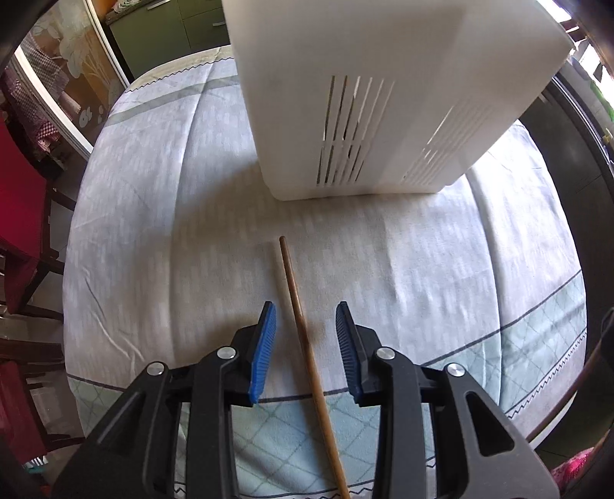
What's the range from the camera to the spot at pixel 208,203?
About 0.155 m.
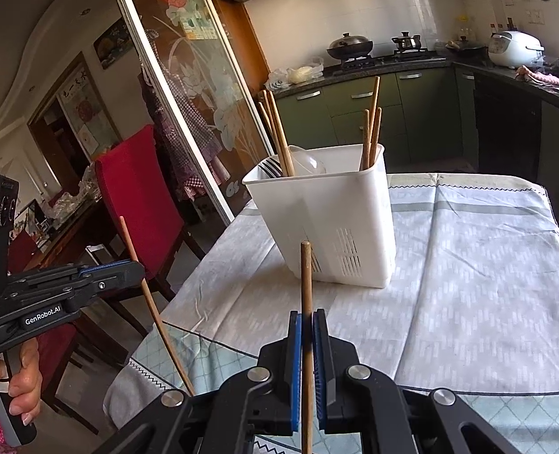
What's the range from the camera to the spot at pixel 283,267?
About 0.406 m.
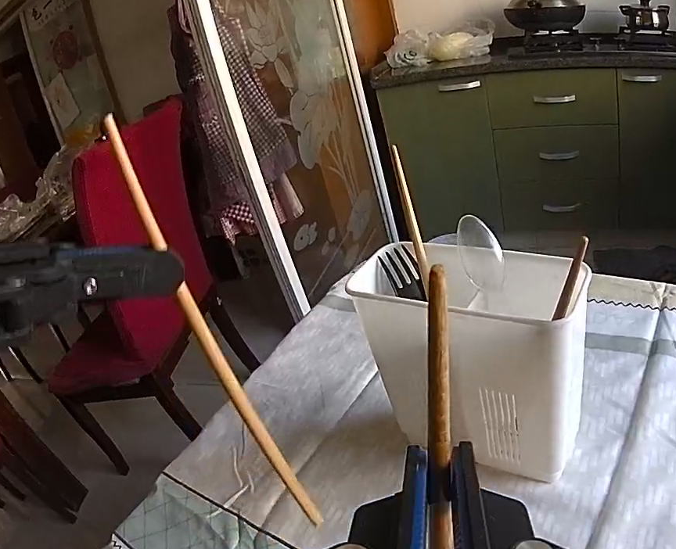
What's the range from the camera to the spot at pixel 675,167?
About 1.474 m.
